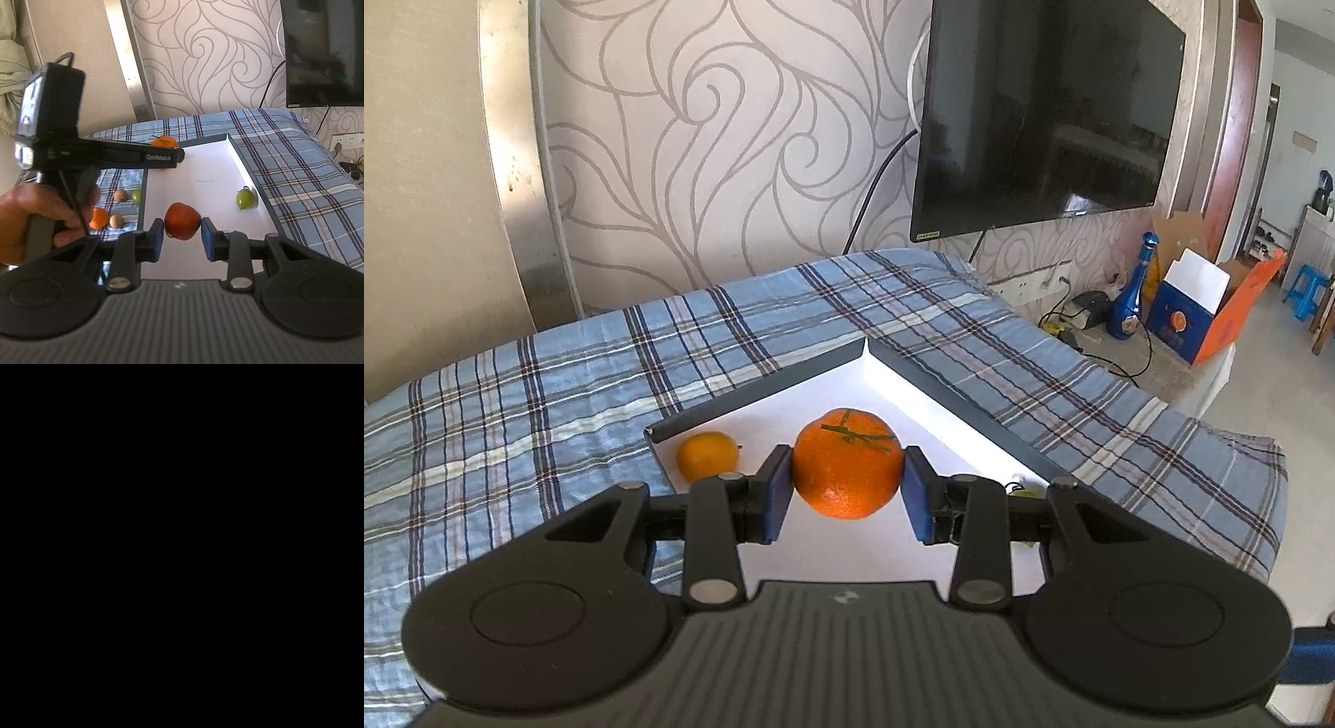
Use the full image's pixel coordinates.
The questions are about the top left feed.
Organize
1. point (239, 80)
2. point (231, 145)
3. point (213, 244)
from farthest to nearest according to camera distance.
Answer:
1. point (239, 80)
2. point (231, 145)
3. point (213, 244)

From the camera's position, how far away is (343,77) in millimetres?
485

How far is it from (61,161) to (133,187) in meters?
0.277

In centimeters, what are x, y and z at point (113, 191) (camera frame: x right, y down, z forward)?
(-13.7, 2.1, 40.2)

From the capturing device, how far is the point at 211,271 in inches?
9.40

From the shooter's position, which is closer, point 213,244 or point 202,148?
point 213,244

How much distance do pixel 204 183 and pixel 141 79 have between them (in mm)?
420

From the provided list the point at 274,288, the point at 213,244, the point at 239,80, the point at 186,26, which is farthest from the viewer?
the point at 239,80

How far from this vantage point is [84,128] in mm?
694

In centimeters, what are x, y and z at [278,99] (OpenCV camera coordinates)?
(34.9, -29.5, 65.4)

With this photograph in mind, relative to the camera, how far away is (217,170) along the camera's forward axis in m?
0.388

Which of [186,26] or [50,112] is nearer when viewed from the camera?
[50,112]

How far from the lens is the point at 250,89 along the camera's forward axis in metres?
0.639

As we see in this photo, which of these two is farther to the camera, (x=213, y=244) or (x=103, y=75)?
(x=103, y=75)

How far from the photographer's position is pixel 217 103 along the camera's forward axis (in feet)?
2.236

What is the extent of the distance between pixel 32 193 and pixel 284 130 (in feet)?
1.661

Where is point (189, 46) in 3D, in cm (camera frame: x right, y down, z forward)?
(2.3, -42.5, 55.5)

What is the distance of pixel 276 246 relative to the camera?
0.076 metres

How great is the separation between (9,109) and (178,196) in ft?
2.084

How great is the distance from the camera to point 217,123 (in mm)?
535

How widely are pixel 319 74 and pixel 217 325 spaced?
2.422ft

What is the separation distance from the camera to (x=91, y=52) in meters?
0.517
